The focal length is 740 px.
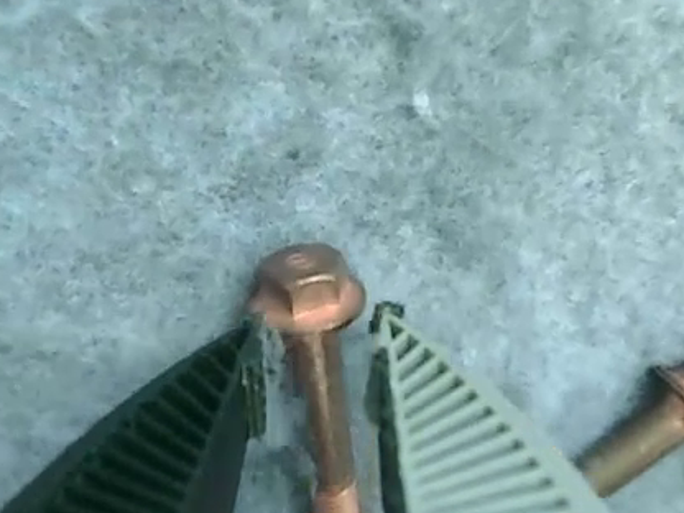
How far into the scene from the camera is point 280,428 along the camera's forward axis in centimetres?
14.8

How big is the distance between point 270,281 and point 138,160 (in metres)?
0.031

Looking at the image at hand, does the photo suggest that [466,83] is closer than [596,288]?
Yes

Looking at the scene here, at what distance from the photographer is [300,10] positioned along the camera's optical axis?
126mm

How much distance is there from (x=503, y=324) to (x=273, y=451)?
5.4cm

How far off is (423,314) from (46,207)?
7.5 cm

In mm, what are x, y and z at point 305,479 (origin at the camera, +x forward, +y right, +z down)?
(153, -8, 46)

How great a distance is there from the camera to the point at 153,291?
13.3 centimetres

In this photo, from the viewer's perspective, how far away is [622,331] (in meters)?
0.167

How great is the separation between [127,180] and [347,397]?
60mm

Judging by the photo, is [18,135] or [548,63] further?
[548,63]

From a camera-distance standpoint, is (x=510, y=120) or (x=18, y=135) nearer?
(x=18, y=135)

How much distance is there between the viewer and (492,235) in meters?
0.151

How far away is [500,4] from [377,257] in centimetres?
5.2

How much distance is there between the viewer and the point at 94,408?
0.136 metres

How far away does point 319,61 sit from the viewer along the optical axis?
0.130 m

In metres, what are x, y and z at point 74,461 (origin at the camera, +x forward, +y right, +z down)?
(0.093, -0.034, 0.026)

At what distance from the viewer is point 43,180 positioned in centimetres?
12.1

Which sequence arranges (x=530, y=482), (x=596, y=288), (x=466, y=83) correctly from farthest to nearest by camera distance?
(x=596, y=288)
(x=466, y=83)
(x=530, y=482)

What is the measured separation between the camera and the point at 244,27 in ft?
0.408

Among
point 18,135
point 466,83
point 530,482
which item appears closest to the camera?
point 530,482

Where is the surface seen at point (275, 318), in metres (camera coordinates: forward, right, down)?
(0.127, -0.011, 0.011)

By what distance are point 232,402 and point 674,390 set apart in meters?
0.101
